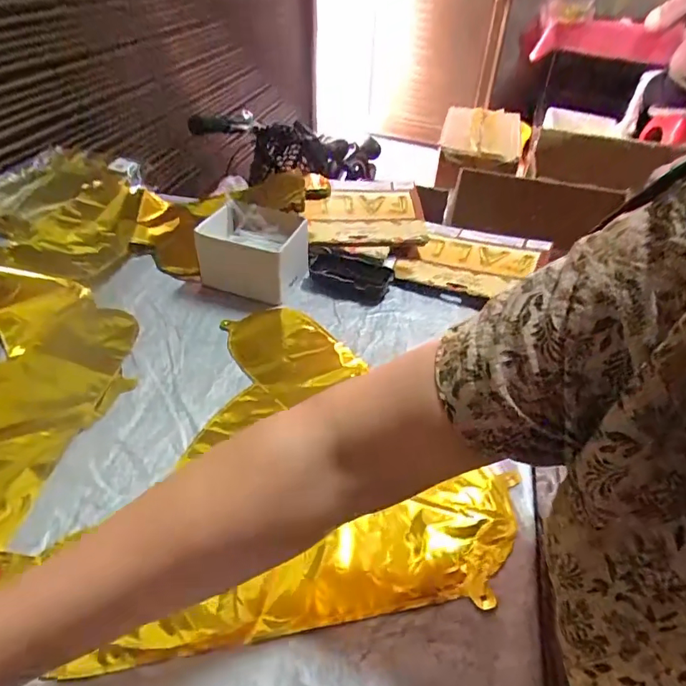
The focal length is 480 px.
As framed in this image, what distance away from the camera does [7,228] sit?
2.313 feet

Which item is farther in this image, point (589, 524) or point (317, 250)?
point (317, 250)

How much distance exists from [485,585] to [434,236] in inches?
19.04

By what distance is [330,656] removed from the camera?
1.063ft

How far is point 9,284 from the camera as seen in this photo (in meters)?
0.575

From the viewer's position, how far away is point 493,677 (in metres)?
0.315

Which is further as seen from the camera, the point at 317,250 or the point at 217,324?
the point at 317,250

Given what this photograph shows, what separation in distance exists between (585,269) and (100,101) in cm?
117.2

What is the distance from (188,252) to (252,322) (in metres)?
0.209

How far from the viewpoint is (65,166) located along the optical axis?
0.803 meters

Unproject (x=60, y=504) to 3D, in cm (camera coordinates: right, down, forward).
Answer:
(-23.4, 13.3, 40.1)

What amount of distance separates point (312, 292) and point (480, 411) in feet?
1.331

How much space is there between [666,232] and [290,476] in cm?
21.4

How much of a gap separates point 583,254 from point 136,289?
546 millimetres

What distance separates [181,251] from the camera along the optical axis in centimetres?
71.8

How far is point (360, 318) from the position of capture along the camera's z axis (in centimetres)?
59.7

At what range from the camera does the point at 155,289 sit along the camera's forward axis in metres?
0.627

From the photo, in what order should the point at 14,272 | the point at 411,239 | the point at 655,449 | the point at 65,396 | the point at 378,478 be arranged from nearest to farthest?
the point at 655,449 → the point at 378,478 → the point at 65,396 → the point at 14,272 → the point at 411,239

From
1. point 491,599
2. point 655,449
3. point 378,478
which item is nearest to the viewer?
point 655,449

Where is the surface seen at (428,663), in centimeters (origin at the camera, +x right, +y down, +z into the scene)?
(5.7, 21.4, 32.4)

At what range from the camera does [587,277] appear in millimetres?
226

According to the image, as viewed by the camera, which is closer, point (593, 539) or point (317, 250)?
point (593, 539)

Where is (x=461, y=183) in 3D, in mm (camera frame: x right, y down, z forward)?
(353, -473, 1439)
